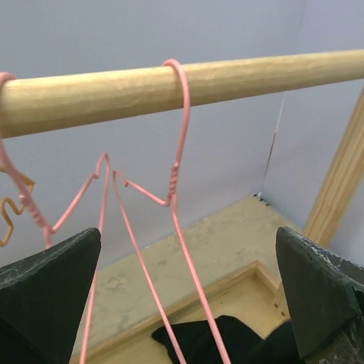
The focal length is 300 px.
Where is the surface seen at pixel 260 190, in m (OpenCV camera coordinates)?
(0.279, 0.031, 1.030)

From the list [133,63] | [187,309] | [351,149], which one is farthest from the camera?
[187,309]

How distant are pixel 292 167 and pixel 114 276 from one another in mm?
594

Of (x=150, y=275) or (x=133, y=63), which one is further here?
(x=150, y=275)

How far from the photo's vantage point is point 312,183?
0.841 m

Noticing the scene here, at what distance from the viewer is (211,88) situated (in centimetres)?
19.7

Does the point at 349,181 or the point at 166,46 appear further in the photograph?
the point at 166,46

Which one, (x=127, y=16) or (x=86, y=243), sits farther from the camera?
(x=127, y=16)

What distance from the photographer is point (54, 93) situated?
15.6 cm

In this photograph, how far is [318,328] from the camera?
3.58 inches

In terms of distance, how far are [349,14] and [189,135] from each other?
1.460 ft

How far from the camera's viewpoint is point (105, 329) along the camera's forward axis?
0.622m

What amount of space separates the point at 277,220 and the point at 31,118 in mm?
850

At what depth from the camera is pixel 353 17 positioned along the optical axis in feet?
2.041

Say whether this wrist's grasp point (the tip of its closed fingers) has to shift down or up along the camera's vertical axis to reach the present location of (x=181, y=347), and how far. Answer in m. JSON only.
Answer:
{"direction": "down", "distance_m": 0.300}

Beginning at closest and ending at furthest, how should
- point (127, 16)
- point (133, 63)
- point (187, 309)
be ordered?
1. point (127, 16)
2. point (133, 63)
3. point (187, 309)

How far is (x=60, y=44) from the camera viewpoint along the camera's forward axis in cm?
44.9

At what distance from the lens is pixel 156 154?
672 millimetres

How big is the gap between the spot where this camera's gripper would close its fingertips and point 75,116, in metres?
0.088

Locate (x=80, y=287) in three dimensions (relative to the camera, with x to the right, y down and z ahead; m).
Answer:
(-0.042, 0.044, 0.125)

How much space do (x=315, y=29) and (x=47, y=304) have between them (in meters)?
0.819

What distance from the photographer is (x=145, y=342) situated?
0.597 metres

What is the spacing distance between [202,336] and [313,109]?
24.57 inches

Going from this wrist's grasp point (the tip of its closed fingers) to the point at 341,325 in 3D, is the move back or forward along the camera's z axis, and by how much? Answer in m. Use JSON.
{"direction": "back", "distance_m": 0.072}

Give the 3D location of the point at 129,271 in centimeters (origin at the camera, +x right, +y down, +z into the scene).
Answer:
(-13.0, 22.1, 74.0)

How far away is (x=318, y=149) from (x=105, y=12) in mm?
621

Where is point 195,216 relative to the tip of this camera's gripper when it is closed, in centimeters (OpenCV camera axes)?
(3.8, 7.6, 72.9)
